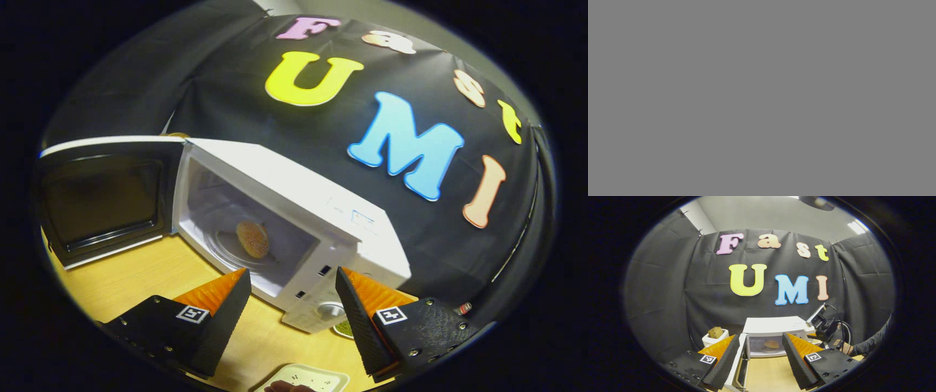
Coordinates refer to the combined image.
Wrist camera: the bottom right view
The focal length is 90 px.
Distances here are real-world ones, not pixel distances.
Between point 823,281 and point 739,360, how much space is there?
1117 millimetres

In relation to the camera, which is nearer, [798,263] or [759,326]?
[759,326]

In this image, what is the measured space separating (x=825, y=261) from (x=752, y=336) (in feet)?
4.17

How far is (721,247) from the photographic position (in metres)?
0.83

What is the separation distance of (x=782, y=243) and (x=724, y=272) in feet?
2.49

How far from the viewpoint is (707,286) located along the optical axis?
0.75m

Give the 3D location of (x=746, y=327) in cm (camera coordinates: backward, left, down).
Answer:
(-50.4, 9.3, 22.6)

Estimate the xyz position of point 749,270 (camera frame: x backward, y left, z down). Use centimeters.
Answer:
(-83.3, 12.1, -25.3)

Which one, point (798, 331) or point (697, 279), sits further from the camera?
point (697, 279)

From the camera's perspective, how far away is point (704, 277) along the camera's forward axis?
75.2 centimetres

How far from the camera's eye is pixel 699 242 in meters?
0.75

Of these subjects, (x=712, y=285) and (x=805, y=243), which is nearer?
(x=712, y=285)

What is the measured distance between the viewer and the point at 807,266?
896 mm

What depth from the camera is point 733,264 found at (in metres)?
0.82

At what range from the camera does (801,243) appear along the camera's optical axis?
37.39 inches

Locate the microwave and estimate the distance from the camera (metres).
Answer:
[773, 325], 0.541 metres

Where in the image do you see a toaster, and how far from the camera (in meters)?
[713,338], 0.475 meters

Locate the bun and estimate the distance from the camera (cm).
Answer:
(771, 344), 56.9 cm

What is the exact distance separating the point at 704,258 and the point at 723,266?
27.0 cm

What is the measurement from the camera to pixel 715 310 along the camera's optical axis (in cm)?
74.3
